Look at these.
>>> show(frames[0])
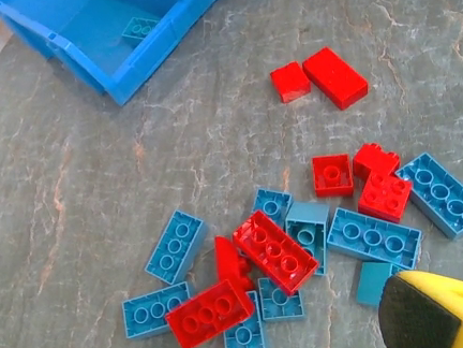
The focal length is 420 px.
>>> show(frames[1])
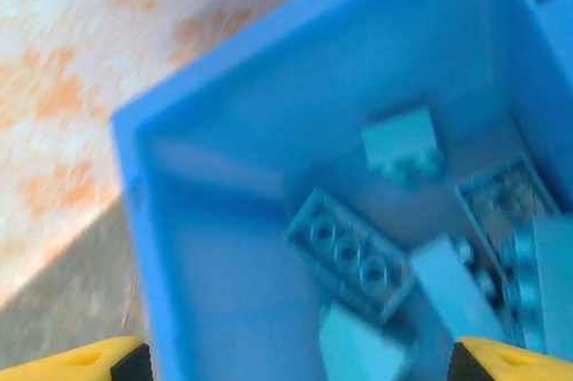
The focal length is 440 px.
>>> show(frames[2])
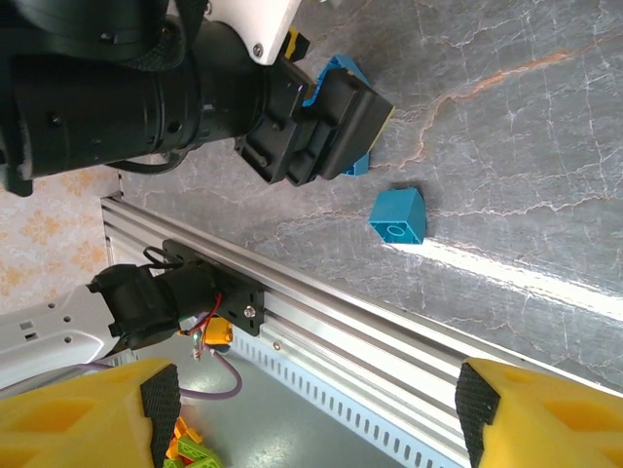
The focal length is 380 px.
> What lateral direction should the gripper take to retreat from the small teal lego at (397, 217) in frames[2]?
left
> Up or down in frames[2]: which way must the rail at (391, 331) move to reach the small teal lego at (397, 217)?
up
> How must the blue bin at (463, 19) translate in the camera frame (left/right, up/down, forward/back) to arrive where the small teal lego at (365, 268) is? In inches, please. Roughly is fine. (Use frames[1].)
left: 1 inch, down: 4 inches and forward: 2 inches
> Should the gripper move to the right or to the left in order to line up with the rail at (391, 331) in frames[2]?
right
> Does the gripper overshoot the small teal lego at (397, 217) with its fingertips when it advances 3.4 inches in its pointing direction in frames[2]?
no
